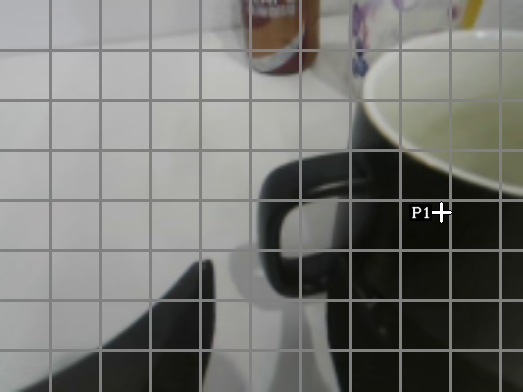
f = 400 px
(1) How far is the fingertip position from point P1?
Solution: 54 millimetres
